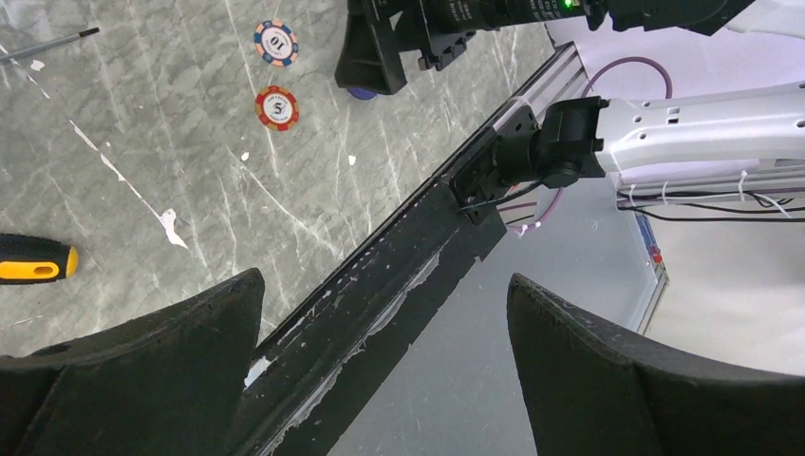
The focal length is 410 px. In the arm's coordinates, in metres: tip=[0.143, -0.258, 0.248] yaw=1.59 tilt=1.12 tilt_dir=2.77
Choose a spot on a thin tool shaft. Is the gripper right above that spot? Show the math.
Thin tool shaft: at (40, 47)
Where the gripper would land: (214, 270)
Offset right in the image: about -0.118 m
Offset up in the image: about 0.146 m
Image right, in the arm's axes = (cos(yaw), sin(yaw)) = (cos(1.59), sin(1.59)) = (-0.019, 1.000)
Image up, in the arm's axes = (-sin(yaw), cos(yaw)) = (-1.000, -0.019)
Move = offset right * image right + offset up * image up = -0.118 * (-0.019, 1.000) + 0.146 * (-1.000, -0.019) = (-0.144, -0.121) m
Target = tip + move = (0.143, -0.258) + (-0.144, -0.121) = (-0.001, -0.379) m
Length of the move = sqrt((-0.144)^2 + (-0.121)^2) = 0.188 m
Lined up (within 0.02 m)? 0.188 >= 0.02, so no
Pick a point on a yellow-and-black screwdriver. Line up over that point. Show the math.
Yellow-and-black screwdriver: at (37, 260)
Where the gripper would land: (214, 270)
Offset right in the image: about -0.109 m
Offset up in the image: about 0.005 m
Image right, in the arm's axes = (cos(yaw), sin(yaw)) = (cos(1.59), sin(1.59)) = (-0.019, 1.000)
Image up, in the arm's axes = (-sin(yaw), cos(yaw)) = (-1.000, -0.019)
Move = offset right * image right + offset up * image up = -0.109 * (-0.019, 1.000) + 0.005 * (-1.000, -0.019) = (-0.003, -0.109) m
Target = tip + move = (0.143, -0.258) + (-0.003, -0.109) = (0.140, -0.367) m
Length of the move = sqrt((-0.003)^2 + (-0.109)^2) = 0.109 m
Already lined up (within 0.02 m)? 0.109 >= 0.02, so no
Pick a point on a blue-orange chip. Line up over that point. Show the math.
Blue-orange chip: at (275, 38)
Where the gripper would land: (214, 270)
Offset right in the image: about 0.037 m
Offset up in the image: about 0.208 m
Image right, in the arm's axes = (cos(yaw), sin(yaw)) = (cos(1.59), sin(1.59)) = (-0.019, 1.000)
Image up, in the arm's axes = (-sin(yaw), cos(yaw)) = (-1.000, -0.019)
Move = offset right * image right + offset up * image up = 0.037 * (-0.019, 1.000) + 0.208 * (-1.000, -0.019) = (-0.209, 0.033) m
Target = tip + move = (0.143, -0.258) + (-0.209, 0.033) = (-0.066, -0.225) m
Length of the move = sqrt((-0.209)^2 + 0.033^2) = 0.212 m
Already lined up (within 0.02 m)? 0.212 >= 0.02, so no
